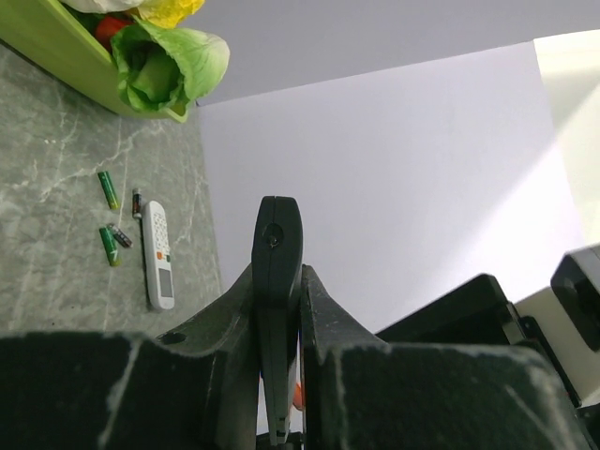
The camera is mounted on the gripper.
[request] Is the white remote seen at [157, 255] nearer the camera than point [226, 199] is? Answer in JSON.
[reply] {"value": true}
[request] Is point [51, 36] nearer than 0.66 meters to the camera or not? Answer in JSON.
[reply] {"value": true}
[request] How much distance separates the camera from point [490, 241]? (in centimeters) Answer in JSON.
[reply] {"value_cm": 84.5}
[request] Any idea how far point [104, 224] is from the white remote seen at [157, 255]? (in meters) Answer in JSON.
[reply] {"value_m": 0.085}
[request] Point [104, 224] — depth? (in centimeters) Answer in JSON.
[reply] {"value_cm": 39.8}
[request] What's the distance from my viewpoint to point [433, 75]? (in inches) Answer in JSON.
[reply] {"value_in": 36.6}
